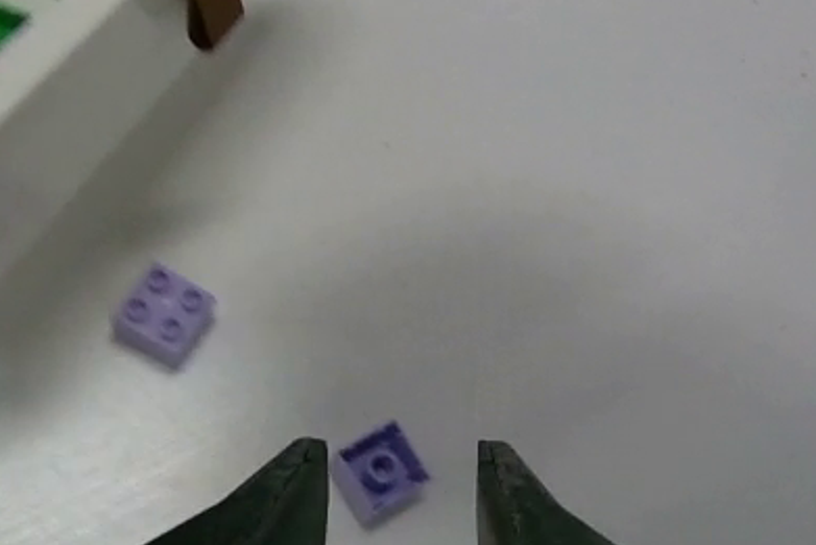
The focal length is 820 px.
Suppose something hits the purple brick at [163, 316] on the side next to the small square at [376, 472]. Does the purple brick at [163, 316] move left or right in the image?
(a) left
(b) right
a
If you cut the photo in half but wanted to keep the purple brick at [163, 316], which half would you throw away, right or left?
(a) right
(b) left
a
